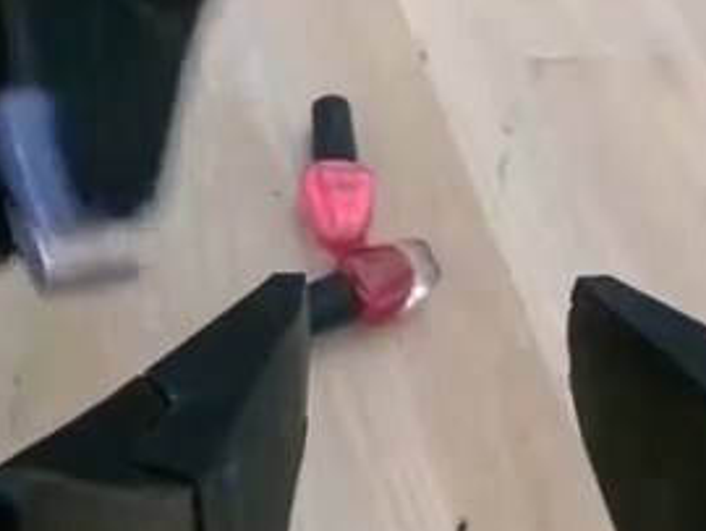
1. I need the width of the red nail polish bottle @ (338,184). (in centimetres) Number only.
2.3
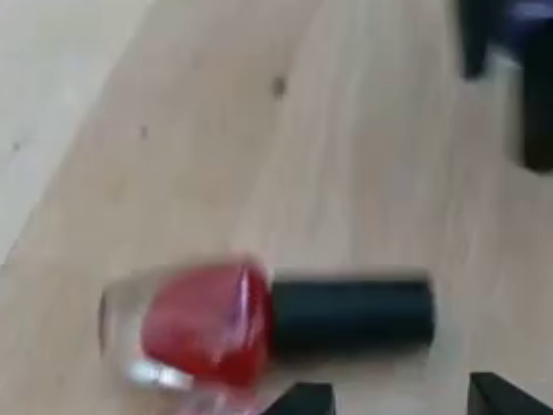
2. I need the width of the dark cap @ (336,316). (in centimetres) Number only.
1.4
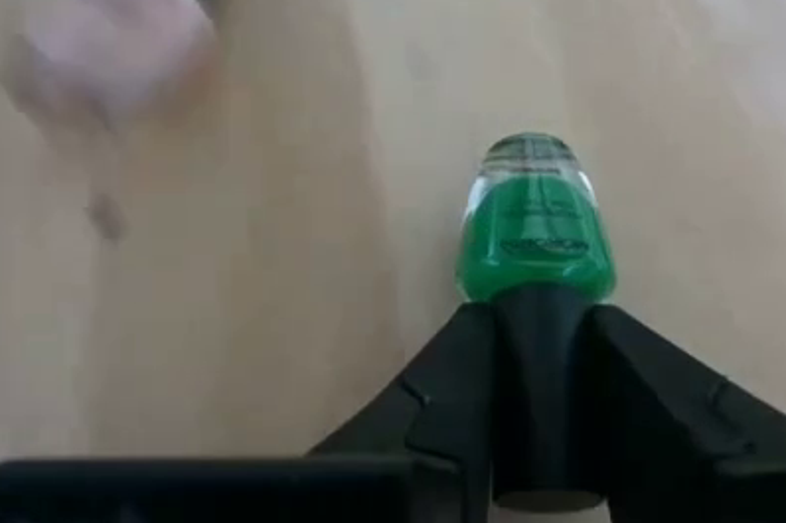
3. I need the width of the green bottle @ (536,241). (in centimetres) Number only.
2.3
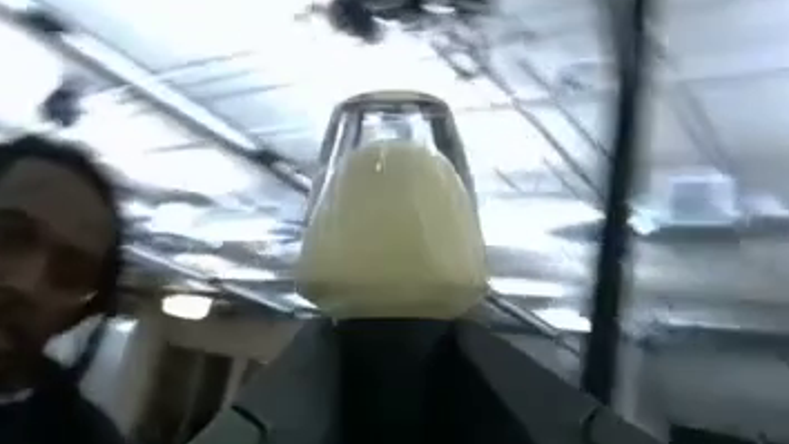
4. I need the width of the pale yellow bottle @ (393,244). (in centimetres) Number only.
2.3
